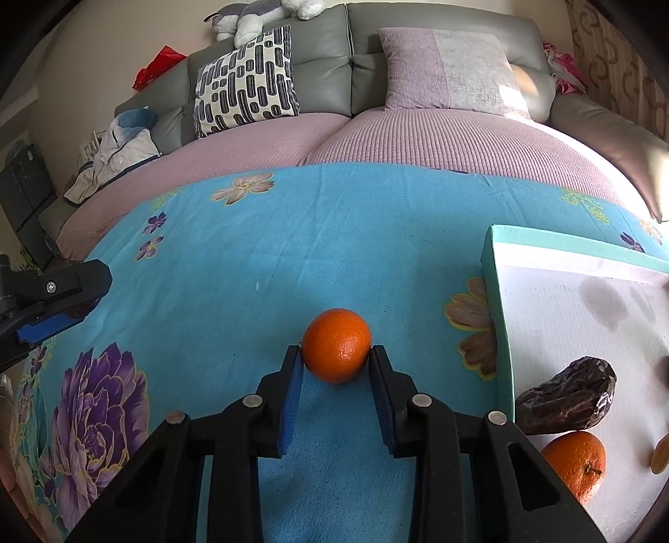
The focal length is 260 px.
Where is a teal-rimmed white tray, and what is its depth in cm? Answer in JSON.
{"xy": [495, 293], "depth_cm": 11.3}
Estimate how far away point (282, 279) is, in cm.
17.8
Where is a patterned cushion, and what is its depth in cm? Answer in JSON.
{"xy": [246, 84], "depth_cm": 58.0}
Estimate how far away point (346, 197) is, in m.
0.237
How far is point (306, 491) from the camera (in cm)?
8.6
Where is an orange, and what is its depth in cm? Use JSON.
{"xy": [337, 339], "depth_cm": 10.8}
